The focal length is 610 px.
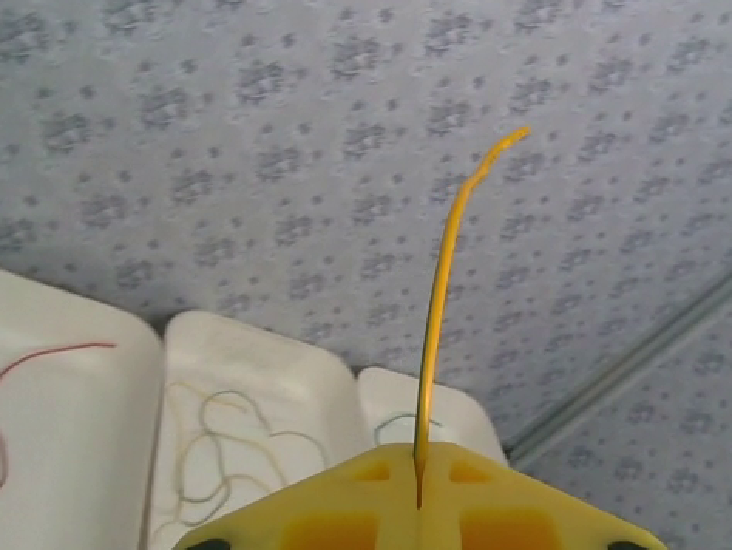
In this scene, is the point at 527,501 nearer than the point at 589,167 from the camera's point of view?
Yes

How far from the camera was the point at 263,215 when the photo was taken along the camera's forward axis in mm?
640

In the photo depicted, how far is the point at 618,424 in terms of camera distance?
0.947 metres

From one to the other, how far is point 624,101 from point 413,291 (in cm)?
33.0

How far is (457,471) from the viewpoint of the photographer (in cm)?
8.1

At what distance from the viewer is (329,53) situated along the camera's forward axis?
1.740 feet

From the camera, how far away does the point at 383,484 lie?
79mm

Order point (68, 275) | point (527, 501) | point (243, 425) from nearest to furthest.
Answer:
point (527, 501) → point (68, 275) → point (243, 425)

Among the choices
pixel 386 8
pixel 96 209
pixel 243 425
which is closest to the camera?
pixel 386 8

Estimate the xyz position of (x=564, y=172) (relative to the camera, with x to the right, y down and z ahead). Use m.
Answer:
(0.226, -0.117, 0.673)

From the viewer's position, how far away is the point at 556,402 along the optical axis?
1017 millimetres

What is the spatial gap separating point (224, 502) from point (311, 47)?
0.465 m

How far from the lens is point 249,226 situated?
0.647 m

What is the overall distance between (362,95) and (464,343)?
1.379 ft

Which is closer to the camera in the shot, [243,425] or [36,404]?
[36,404]

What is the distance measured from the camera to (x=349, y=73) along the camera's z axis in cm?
54.6

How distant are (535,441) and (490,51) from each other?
0.722m

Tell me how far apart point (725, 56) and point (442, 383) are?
569 mm

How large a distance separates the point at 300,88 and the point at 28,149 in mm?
243

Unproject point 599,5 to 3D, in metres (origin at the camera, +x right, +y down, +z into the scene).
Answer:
(0.219, -0.252, 0.541)

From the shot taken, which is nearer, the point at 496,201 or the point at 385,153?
the point at 385,153

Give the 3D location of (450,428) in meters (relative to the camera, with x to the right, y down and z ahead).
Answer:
(0.132, 0.239, 0.947)

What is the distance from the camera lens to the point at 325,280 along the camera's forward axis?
28.43 inches
